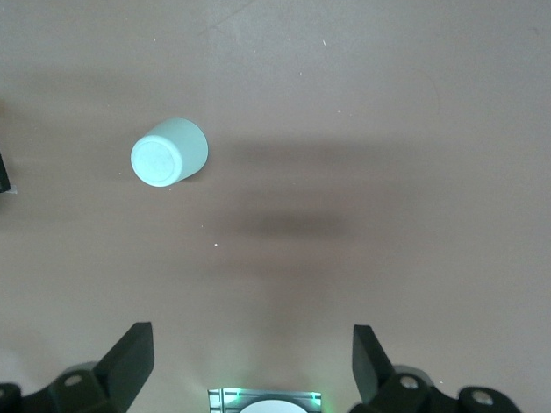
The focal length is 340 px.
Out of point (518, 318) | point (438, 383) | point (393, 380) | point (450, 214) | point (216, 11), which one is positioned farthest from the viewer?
point (438, 383)

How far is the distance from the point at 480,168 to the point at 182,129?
1.242 feet

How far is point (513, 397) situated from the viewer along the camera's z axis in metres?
0.569

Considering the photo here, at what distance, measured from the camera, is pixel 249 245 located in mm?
488

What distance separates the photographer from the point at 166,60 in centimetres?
40.5

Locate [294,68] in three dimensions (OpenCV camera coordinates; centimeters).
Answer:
(2.2, -16.3, 40.3)

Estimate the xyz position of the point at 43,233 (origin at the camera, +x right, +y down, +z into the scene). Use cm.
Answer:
(-34.0, 4.0, 49.5)

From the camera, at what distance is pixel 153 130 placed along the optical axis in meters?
0.387

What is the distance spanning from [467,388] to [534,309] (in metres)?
0.540

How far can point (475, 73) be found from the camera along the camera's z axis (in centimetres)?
39.6

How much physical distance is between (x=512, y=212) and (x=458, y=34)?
24.5 cm

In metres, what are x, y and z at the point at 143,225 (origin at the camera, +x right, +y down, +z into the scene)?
(-0.188, 0.028, 0.484)

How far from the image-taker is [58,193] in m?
0.471

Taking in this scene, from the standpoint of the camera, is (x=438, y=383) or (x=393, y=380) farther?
(x=438, y=383)

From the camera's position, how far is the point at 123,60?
0.407m

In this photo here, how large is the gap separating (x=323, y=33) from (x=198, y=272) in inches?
14.23

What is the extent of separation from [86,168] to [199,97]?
0.186 metres

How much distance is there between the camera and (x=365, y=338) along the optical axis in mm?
131

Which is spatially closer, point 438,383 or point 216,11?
point 216,11

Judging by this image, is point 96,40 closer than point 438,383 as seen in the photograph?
Yes

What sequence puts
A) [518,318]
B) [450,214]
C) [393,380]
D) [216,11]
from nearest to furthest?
[393,380], [216,11], [450,214], [518,318]

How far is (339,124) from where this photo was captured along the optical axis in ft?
1.388

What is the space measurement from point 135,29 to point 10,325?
0.515 meters
